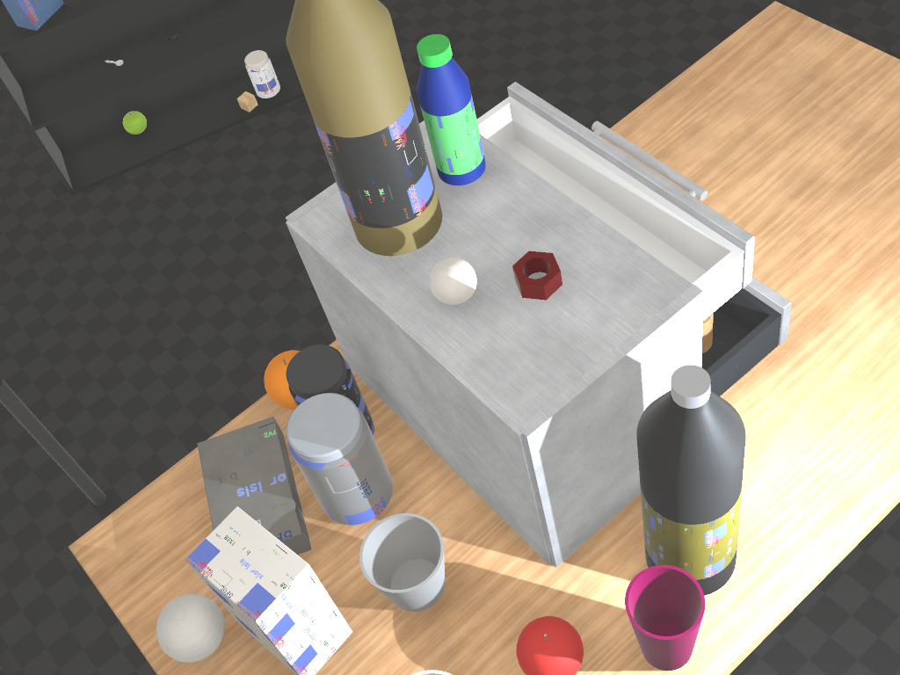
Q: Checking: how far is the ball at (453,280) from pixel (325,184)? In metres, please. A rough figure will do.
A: 1.79 m
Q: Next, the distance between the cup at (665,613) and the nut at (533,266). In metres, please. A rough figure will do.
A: 0.35 m
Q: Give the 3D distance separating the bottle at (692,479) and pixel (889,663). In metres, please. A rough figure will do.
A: 1.14 m
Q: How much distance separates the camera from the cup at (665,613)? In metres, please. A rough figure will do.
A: 1.04 m
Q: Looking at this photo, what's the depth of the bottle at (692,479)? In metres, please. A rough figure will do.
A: 0.88 m
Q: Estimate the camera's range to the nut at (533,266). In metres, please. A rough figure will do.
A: 1.00 m
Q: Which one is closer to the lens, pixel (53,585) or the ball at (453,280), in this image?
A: the ball at (453,280)
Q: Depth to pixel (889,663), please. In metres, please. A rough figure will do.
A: 1.80 m
